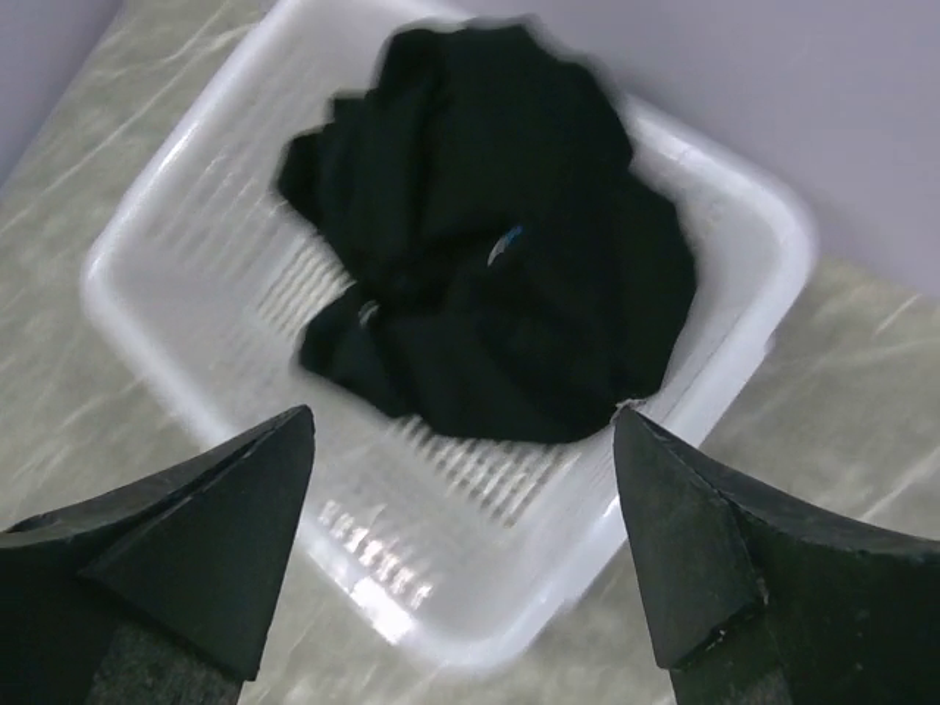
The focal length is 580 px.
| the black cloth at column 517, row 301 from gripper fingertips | 16.8 centimetres |
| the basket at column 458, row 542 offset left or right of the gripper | Left 0.8 centimetres |
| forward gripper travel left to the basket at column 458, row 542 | 5.0 centimetres |
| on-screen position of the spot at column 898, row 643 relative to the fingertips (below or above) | Below |
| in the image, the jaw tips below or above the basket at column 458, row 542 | Above |
